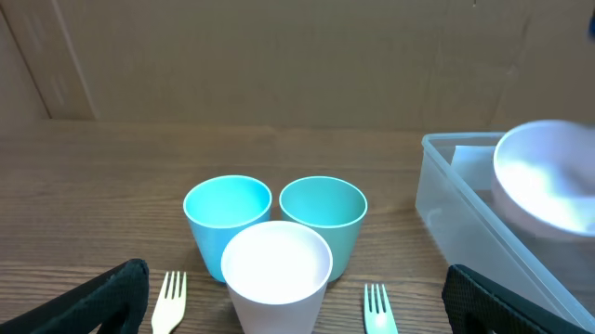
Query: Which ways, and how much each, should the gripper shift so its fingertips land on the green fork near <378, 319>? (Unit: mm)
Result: 69 to the right; 158 down; 103 forward
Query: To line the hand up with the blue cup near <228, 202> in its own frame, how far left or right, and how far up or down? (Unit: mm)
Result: 70 to the left; 92 down
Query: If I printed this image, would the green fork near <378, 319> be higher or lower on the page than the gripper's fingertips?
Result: lower
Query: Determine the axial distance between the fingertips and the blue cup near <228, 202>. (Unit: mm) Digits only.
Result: 185
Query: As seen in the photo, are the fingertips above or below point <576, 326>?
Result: above
